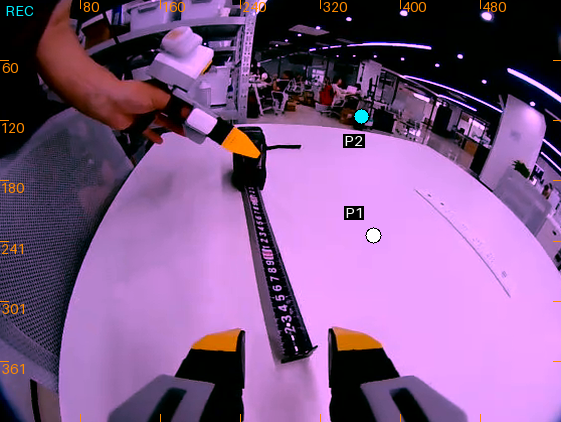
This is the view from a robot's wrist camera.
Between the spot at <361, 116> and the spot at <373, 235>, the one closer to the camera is the spot at <373, 235>.
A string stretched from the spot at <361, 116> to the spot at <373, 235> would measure 472.7 cm.
